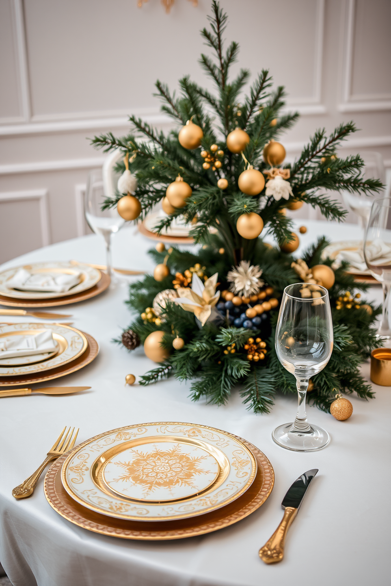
Is the gold dinner plate located at (160, 526) nearer to the camera than the gold fork, or the other way round?
gold dinner plate
Give me a length estimate for the empty wine glass located at (304, 356). I need it in cm.
25.0
Compute the depth of the knife with dark blade located at (288, 517) in camera coordinates. I need it in cm.
109.2
